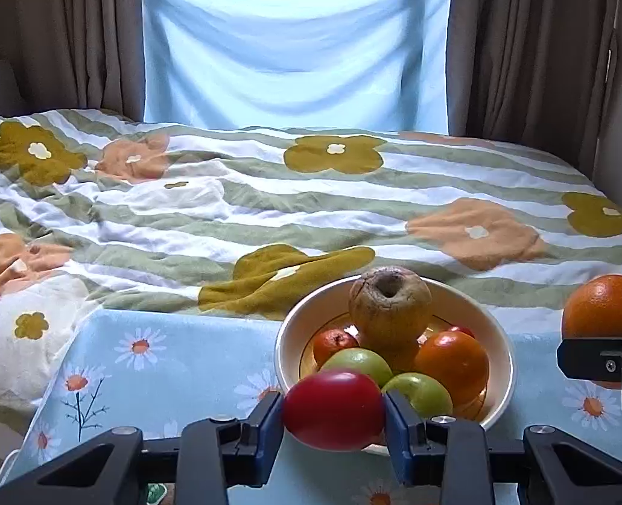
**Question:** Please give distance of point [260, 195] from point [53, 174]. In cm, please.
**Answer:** Roughly 59.3 cm in a straight line.

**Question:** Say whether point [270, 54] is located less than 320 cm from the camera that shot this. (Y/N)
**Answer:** Y

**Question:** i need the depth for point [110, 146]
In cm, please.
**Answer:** Somewhere near 127.6 cm.

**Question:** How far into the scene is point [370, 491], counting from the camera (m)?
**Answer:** Roughly 0.283 m from the viewpoint.

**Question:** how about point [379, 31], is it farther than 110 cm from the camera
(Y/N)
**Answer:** Y

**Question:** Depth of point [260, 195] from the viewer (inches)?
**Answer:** 40.2 in.

